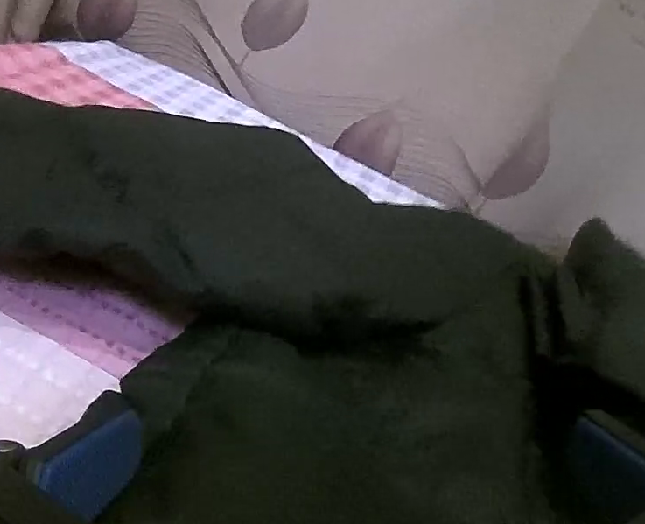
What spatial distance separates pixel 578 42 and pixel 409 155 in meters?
0.183

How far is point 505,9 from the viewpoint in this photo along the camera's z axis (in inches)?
20.06

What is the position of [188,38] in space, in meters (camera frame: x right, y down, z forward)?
(-0.129, -0.211, 0.583)

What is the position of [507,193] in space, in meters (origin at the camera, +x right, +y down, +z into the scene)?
(0.160, -0.060, 0.546)

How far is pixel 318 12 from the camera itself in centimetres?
55.3

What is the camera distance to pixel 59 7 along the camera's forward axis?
0.541m

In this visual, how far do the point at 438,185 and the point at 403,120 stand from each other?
67 millimetres

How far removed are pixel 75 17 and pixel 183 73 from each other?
12.1cm

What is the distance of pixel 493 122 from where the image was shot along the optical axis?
0.545 meters

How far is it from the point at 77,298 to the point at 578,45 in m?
0.450

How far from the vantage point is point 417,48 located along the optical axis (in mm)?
542

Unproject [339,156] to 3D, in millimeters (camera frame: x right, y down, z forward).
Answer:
(14, -95, 579)

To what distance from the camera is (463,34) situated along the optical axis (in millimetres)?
527

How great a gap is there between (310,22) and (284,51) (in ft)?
0.118

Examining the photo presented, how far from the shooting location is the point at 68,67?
45.6cm

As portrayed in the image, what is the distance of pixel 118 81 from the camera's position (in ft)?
1.586

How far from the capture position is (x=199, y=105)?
0.521 m
